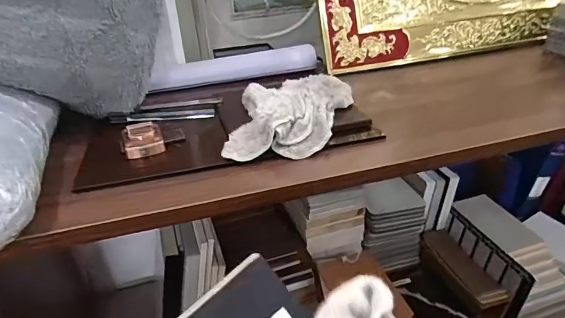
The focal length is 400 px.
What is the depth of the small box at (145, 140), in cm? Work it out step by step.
Endpoints: (120, 144), (162, 136)
Physical size ~ 4.3 cm
Size in the image = sqrt((162 - 120)**2 + (144 - 136)**2) = 43 px
Depth = focal length * physical size / size in the image = 400 * 4.3 / 43 = 40.0 cm
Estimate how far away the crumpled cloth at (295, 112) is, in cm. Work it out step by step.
Endpoints: (222, 156), (350, 86)
Physical size ~ 15.2 cm
Size in the image = sqrt((350 - 222)**2 + (156 - 86)**2) = 146 px
Depth = focal length * physical size / size in the image = 400 * 15.2 / 146 = 41.6 cm
